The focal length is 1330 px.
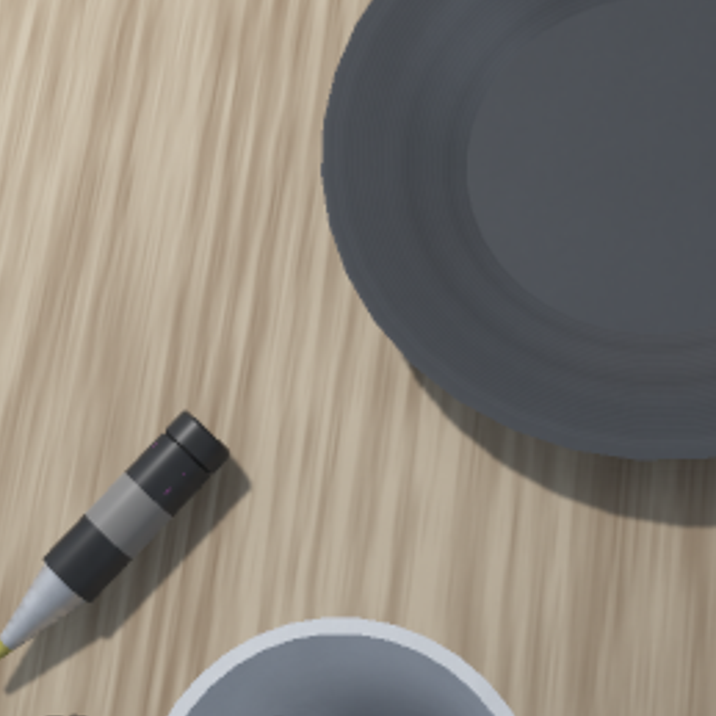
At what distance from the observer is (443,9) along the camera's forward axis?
393 mm

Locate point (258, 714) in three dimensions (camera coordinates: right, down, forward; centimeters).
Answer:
(-2.1, 7.6, 28.0)

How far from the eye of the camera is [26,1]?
0.434m

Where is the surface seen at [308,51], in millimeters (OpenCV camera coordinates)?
(-15, -94, 412)

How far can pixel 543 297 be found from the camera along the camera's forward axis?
0.371 m

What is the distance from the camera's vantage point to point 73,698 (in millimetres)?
358

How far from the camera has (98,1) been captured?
1.410 feet

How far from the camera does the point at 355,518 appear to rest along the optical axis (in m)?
0.363

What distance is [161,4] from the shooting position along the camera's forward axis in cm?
42.6

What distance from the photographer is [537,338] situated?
0.362 m
